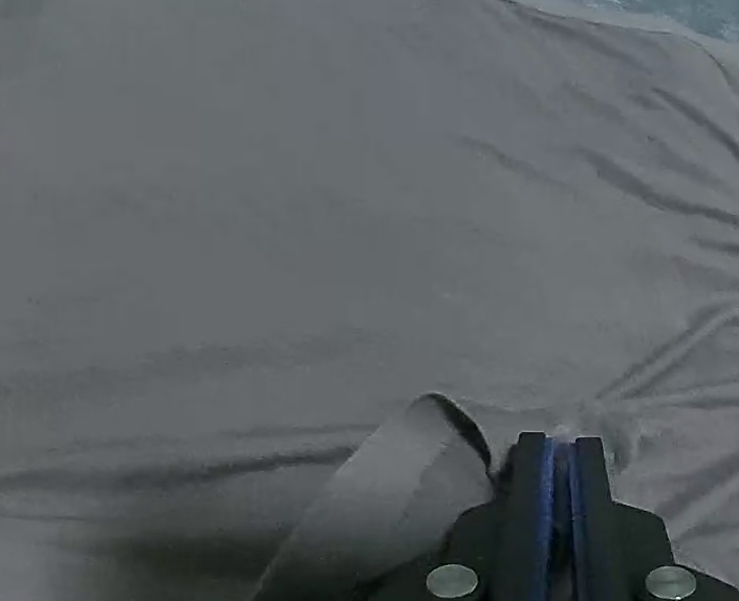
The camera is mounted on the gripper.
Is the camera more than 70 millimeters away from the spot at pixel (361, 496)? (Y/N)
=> Y.
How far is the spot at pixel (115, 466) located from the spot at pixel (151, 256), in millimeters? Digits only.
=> 46
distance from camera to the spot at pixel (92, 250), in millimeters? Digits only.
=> 138
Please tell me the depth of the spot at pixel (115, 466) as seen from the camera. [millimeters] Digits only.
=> 121
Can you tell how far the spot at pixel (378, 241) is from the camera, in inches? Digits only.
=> 6.2
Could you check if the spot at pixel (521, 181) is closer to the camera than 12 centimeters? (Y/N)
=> N.
